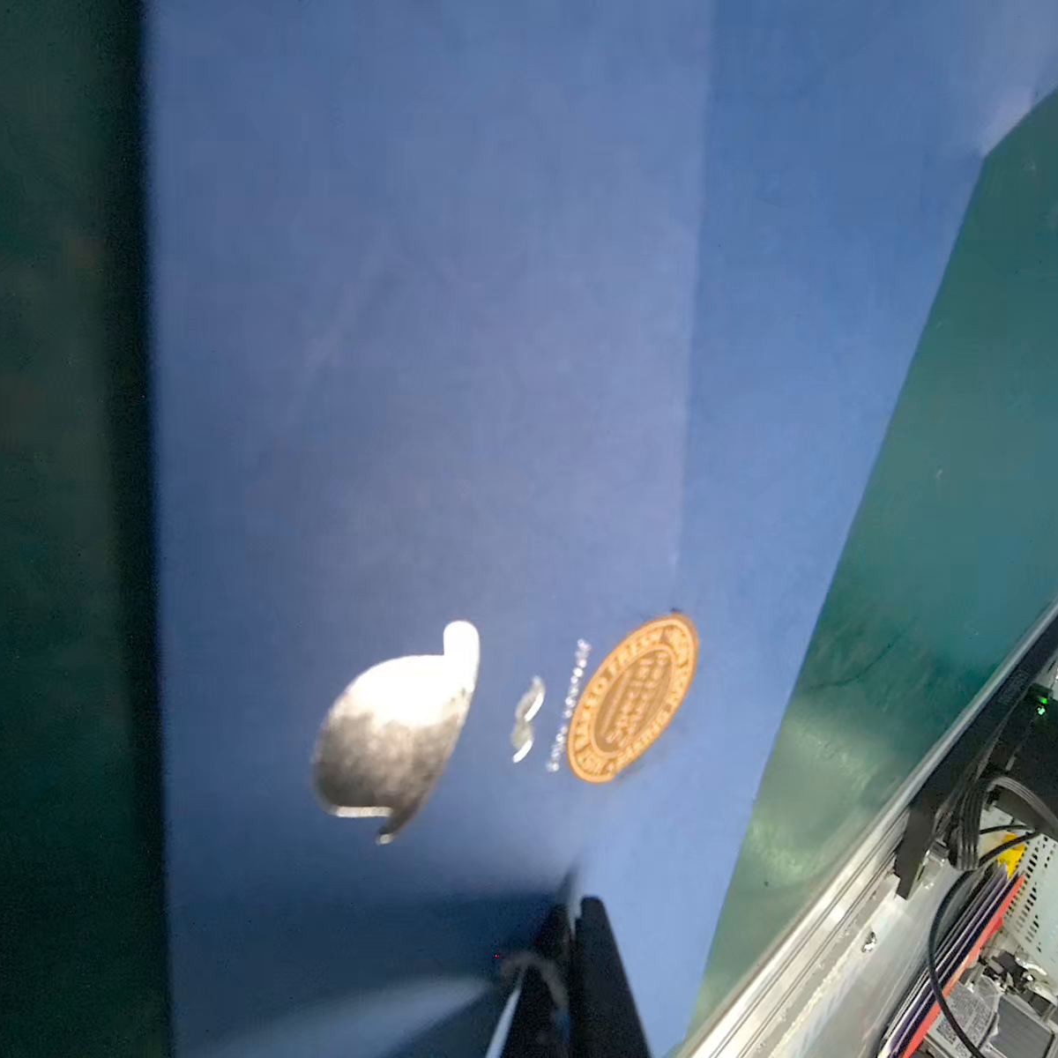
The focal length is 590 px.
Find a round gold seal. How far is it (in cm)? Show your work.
Pixel: (639, 685)
Endpoints: (580, 777), (684, 617)
Size in the image = √((684 − 580)² + (777 − 617)²) = 191 px
Real size ≈ 2.6 cm
Distance = focal length × real size / size in the image = 590 × 2.6 / 191 = 8.0 cm
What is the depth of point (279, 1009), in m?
0.064
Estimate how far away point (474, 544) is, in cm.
5.6
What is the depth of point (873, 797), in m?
0.214
